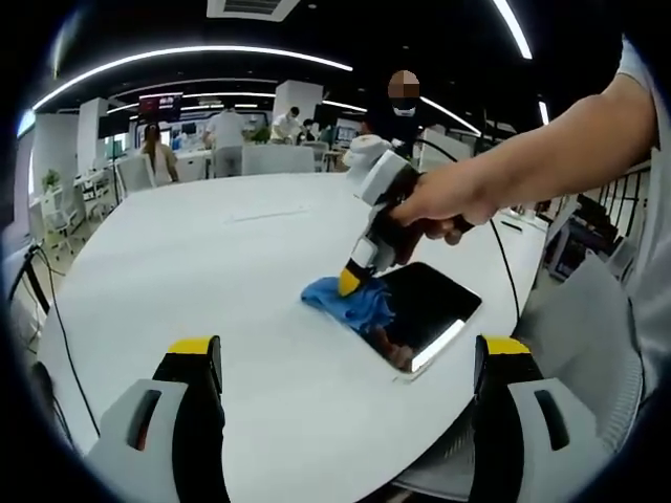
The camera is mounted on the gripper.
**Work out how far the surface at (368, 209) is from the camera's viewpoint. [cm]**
~75.9 cm

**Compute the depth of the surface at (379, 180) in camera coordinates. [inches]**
~8.3 in

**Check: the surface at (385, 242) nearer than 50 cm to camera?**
yes

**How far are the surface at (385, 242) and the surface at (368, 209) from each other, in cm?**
~55.4 cm

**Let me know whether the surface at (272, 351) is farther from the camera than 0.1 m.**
yes

